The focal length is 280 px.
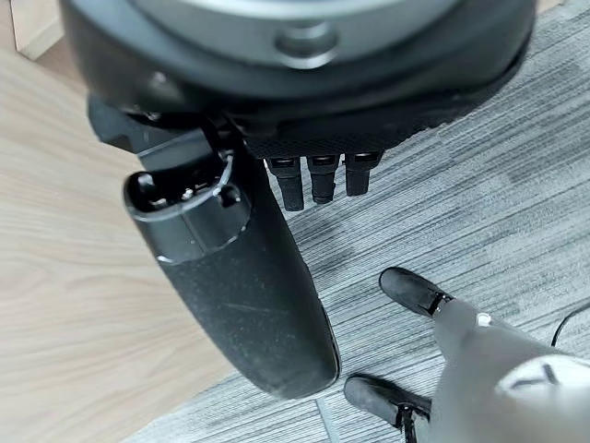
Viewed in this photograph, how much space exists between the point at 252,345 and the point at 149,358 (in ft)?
1.292

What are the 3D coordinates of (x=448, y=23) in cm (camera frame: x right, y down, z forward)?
(2.2, -3.0, 4.0)

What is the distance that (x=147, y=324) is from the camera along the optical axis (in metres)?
0.391

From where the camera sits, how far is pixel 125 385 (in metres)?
0.346

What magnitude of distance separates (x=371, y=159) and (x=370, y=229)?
49.6 cm

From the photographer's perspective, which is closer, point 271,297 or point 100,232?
point 271,297

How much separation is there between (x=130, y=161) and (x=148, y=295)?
196 mm

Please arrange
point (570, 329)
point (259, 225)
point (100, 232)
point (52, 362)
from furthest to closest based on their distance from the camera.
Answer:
point (570, 329) > point (100, 232) > point (52, 362) > point (259, 225)

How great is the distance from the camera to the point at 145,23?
3.9cm

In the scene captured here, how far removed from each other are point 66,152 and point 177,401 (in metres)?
0.370

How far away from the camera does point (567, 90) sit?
1.743 ft

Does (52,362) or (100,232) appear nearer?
(52,362)

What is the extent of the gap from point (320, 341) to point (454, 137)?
627 mm

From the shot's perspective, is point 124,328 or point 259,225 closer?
point 259,225

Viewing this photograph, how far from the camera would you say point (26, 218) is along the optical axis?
0.273m

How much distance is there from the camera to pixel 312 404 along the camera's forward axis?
1.953 feet

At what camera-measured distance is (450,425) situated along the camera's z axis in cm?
20.5

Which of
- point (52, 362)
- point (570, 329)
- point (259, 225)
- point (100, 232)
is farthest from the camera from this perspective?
point (570, 329)

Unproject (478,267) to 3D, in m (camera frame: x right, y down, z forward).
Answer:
(0.353, 0.069, 0.535)

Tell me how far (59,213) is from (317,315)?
1.133 feet

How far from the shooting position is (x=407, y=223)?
57.6 cm

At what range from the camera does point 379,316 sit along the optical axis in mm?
574

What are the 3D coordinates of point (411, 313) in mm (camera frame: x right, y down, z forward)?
(235, 164, 558)
